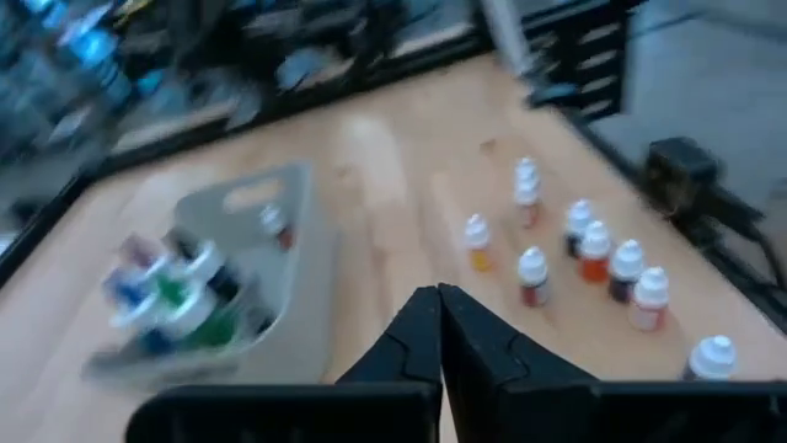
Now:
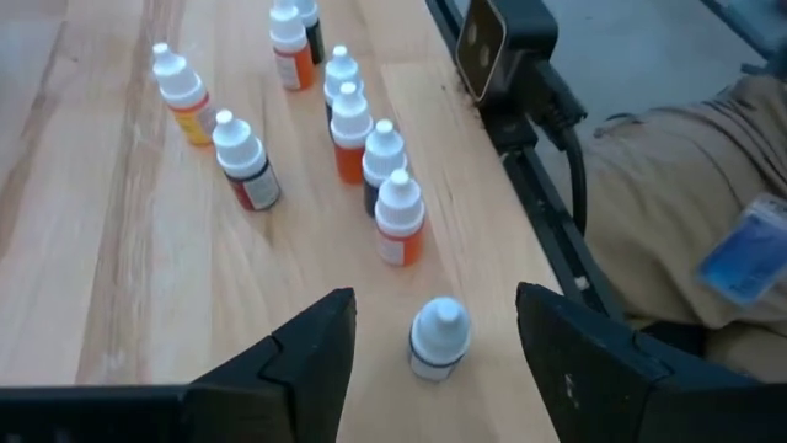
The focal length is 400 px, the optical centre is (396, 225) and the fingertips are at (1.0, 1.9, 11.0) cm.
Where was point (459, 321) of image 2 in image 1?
[730, 346]
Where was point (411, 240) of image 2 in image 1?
[662, 311]
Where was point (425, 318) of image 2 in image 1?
[705, 348]
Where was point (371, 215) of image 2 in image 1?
[621, 300]
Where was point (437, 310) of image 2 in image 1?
[714, 341]
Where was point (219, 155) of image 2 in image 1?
[523, 273]
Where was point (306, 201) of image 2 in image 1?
[567, 297]
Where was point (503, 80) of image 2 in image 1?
[688, 200]
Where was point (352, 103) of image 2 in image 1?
[600, 233]
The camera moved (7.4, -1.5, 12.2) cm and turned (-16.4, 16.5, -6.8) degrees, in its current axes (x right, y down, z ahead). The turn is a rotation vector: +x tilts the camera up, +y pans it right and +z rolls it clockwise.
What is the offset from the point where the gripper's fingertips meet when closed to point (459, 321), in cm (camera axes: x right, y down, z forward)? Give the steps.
In image 1: (730, 346)
Lens distortion: small
Corrected for the turn = (730, 346) rotated by (16.4, -16.5, 6.8) degrees = (552, 243)
Disparity in x = 552 − 459 = 93 px
Pixels from centre = 552 − 396 = 156 px
Depth = (focal length × move right − pixels from centre × move ahead) / disparity = (400 × 7.4 − 156 × 12.2) / 93 = (2960 − 1903.2) / 93 = 1056.8 / 93 = 11.4 cm
Right of the camera = (x − centre x) × depth / focal length = (459 − 396) × 11.4 / 400 = 1.8 cm
Down from the camera = (y − centre y) × depth / focal length = (321 − 225) × 11.4 / 400 = 2.7 cm
Offset = (right, down, depth) − fingertips = (1.8, 2.7, 11.4) − (1.0, 1.9, 11.0) = (0.8, 0.8, 0.4) cm
Between the fingers? yes
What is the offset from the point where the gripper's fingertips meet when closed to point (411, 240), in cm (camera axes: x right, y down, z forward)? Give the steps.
In image 1: (662, 311)
Lens distortion: small
Corrected for the turn = (662, 311) rotated by (16.4, -16.5, 6.8) degrees = (511, 211)
Disparity in x = 511 − 411 = 100 px
Pixels from centre = 511 − 396 = 115 px
Depth = (focal length × move right − pixels from centre × move ahead) / disparity = (400 × 7.4 − 115 × 12.2) / 100 = (2960 − 1403) / 100 = 1557 / 100 = 15.6 cm
Right of the camera = (x − centre x) × depth / focal length = (411 − 396) × 15.6 / 400 = 0.6 cm
Down from the camera = (y − centre y) × depth / focal length = (240 − 225) × 15.6 / 400 = 0.6 cm
Offset = (right, down, depth) − fingertips = (0.6, 0.6, 15.6) − (1.0, 1.9, 11.0) = (-0.4, -1.3, 4.6) cm
Between the fingers? no
